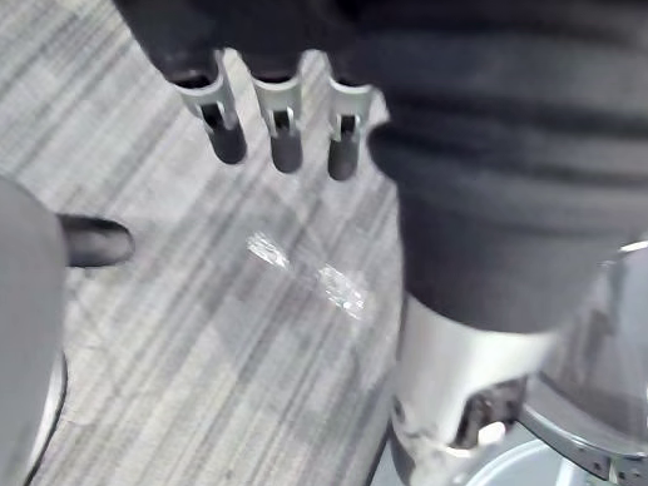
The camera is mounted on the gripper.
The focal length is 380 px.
[request] distance camera the surface at 451,53
A. 5 inches B. 1 inch C. 3 inches D. 2 inches
[reply] D. 2 inches
[request] What's the distance from my viewpoint to the surface at 436,397?
A. 4 inches B. 3 inches C. 2 inches
[reply] A. 4 inches
[request] If you measured from the camera, would the surface at 488,320 or the surface at 494,82 be closer?
A. the surface at 488,320 B. the surface at 494,82
[reply] B. the surface at 494,82
[request] how much deeper in the frame is the surface at 207,436 than the surface at 619,119
A. 42 inches B. 21 inches
[reply] B. 21 inches
[request] Check whether the distance from the camera to the surface at 135,475 exceeds 40 inches.
A. No B. Yes
[reply] A. No
